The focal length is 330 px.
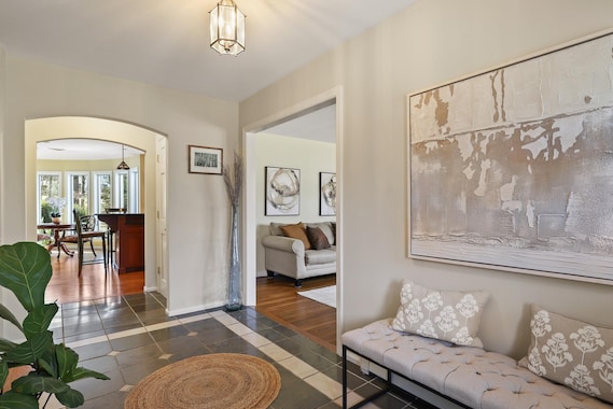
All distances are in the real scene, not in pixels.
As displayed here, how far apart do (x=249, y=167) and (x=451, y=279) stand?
288cm

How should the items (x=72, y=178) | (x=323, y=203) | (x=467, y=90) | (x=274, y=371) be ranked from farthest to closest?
1. (x=72, y=178)
2. (x=323, y=203)
3. (x=274, y=371)
4. (x=467, y=90)

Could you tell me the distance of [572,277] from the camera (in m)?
1.49

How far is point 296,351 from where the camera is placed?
9.53 ft

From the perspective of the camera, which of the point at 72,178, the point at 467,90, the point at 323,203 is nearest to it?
the point at 467,90

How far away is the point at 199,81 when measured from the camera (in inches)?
143

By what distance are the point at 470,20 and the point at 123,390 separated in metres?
3.29

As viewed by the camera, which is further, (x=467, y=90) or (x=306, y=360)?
(x=306, y=360)

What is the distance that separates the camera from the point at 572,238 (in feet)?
4.87

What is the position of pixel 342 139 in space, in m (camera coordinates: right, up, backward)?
(0.30, 0.55, -2.73)

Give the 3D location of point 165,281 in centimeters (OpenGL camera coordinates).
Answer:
(-191, -104, -459)

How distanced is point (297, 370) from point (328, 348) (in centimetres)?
46

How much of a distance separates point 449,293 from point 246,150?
301 centimetres

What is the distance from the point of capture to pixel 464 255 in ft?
6.30

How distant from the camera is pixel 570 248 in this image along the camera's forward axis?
149 cm

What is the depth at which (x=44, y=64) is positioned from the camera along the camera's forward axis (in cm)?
319

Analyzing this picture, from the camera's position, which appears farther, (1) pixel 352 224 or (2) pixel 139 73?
(2) pixel 139 73

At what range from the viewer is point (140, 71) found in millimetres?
3388

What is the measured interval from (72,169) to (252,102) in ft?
28.5

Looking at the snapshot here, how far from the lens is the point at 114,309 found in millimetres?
4076

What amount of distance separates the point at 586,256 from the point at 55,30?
375 cm

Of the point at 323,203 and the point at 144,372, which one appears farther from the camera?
the point at 323,203

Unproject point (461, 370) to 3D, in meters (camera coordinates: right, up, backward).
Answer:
(0.73, -0.78, -1.55)
